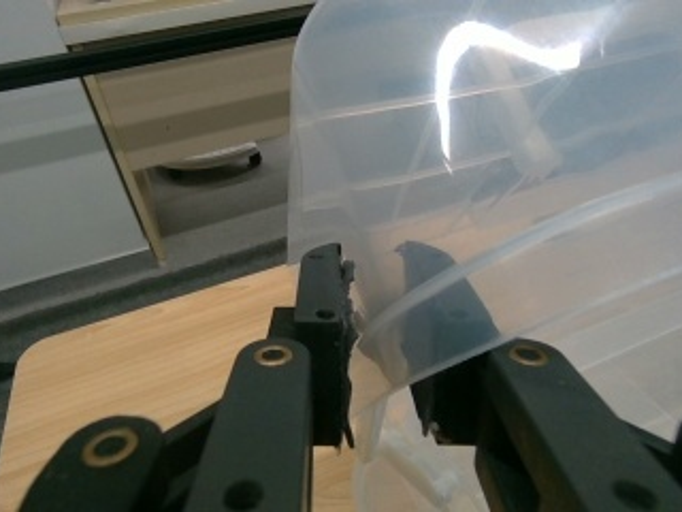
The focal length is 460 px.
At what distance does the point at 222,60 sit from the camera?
124.8cm

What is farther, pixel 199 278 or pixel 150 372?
pixel 199 278

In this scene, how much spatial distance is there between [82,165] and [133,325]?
982 mm

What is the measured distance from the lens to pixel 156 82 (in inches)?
47.49

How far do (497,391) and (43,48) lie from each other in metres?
1.315

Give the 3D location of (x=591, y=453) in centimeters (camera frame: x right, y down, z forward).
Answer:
(2.8, 2.2, 5.3)

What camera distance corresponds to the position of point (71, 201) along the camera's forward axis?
125.5 cm

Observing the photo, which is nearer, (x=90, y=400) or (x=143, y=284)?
(x=90, y=400)

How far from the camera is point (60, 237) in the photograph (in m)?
1.301

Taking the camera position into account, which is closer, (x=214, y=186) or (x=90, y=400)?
(x=90, y=400)

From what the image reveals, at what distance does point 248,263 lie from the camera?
145.6 cm

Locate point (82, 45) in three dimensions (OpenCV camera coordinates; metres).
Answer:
(-0.620, -0.503, 1.076)

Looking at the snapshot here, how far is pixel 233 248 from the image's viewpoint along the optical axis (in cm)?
152.5

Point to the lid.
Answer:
(425,310)

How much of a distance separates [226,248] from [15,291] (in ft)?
2.063

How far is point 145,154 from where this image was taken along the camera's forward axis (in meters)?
1.292

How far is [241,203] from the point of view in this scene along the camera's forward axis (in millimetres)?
1732

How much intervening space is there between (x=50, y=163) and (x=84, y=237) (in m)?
0.242
